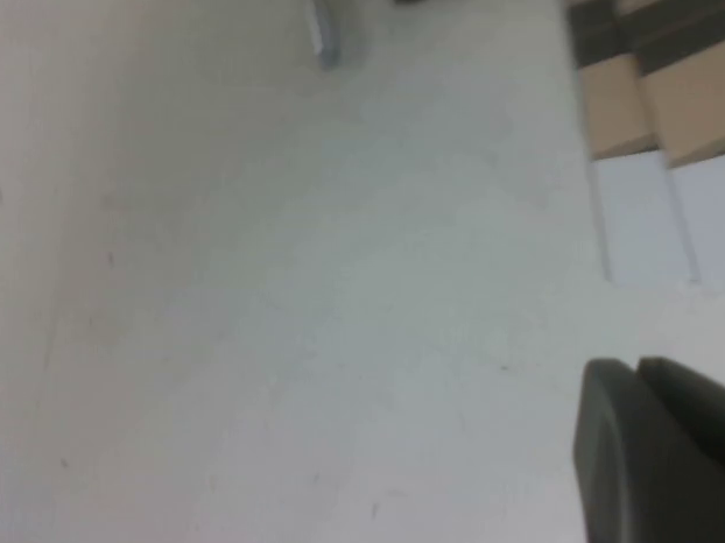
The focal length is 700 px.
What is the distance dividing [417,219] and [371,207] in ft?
0.063

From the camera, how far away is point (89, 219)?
29.5cm

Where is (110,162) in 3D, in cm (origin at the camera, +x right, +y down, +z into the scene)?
(-10.4, -4.5, 29.1)

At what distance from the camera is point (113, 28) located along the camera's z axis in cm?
28.7

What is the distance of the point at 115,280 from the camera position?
295 millimetres

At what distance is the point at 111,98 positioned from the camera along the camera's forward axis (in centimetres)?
29.0

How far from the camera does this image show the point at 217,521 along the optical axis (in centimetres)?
29.4

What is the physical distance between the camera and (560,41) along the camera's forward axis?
270 mm

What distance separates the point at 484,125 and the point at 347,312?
9.1cm

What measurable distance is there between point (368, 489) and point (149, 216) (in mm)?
144

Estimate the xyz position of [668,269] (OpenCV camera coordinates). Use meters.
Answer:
(0.113, -0.001, 0.265)

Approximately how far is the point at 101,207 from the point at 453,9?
16.3cm

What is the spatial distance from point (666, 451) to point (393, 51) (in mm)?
223

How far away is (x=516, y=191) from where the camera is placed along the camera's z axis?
272 mm

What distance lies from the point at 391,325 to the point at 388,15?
0.400 ft

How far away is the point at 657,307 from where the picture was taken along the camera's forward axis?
26.6 centimetres

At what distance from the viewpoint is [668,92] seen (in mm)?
263

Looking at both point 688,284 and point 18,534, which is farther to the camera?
point 18,534

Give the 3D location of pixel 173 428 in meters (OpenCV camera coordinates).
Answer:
(-0.079, 0.066, 0.294)

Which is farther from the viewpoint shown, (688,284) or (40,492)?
(40,492)
